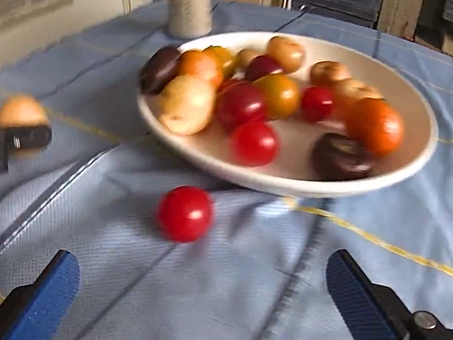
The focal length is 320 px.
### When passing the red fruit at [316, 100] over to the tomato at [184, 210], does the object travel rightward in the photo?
no

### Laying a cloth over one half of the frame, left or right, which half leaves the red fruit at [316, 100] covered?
right

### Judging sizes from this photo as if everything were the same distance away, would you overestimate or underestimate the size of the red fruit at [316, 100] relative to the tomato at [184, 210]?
underestimate

